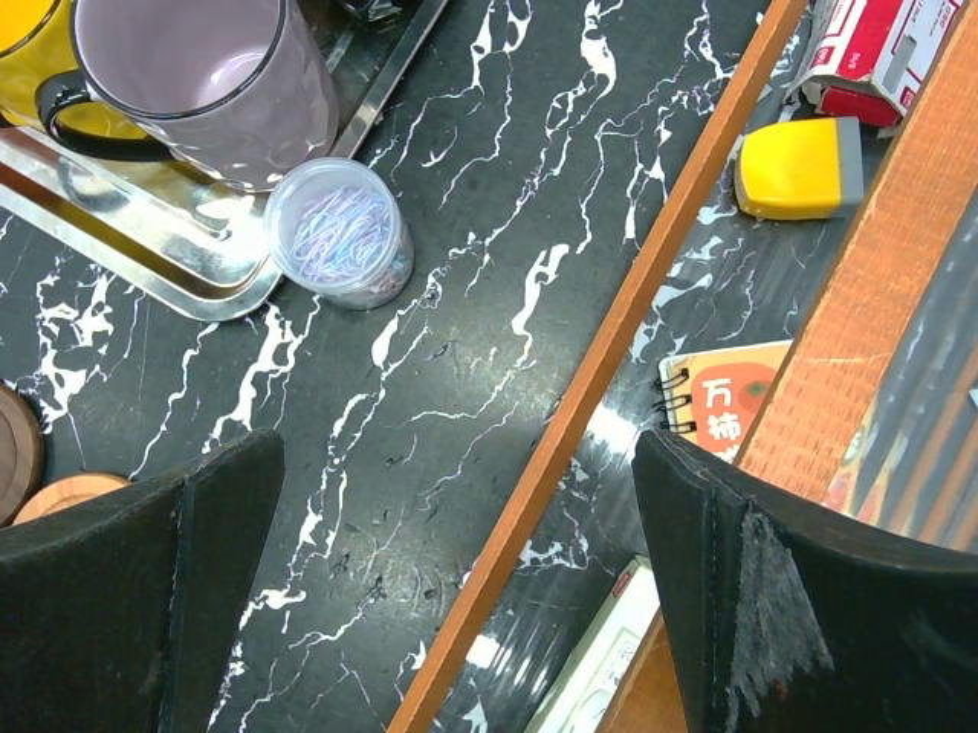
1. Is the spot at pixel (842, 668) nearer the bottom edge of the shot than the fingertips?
Yes
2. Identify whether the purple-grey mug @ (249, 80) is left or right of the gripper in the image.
Left
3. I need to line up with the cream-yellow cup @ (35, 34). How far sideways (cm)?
Left by 17.3 cm
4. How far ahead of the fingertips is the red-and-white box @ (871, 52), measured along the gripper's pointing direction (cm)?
19.5 cm
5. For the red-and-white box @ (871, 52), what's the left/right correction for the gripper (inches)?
Right by 7.2 in
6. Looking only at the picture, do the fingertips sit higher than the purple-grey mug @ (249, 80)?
No
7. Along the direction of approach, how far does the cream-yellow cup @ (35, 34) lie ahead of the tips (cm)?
18.1 cm
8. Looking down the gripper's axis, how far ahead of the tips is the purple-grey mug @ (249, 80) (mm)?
155 mm
